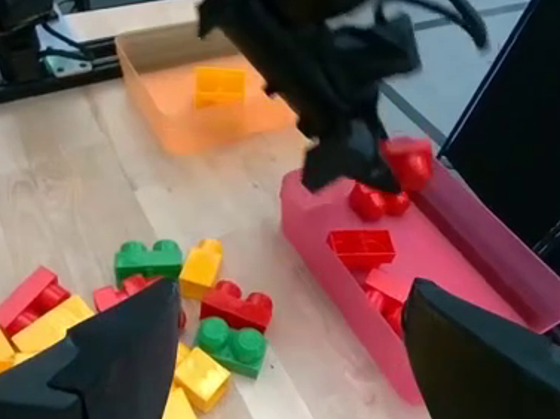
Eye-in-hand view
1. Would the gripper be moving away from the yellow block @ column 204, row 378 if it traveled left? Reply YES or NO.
NO
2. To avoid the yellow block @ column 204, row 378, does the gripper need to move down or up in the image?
Up
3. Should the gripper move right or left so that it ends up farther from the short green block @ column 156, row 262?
Right
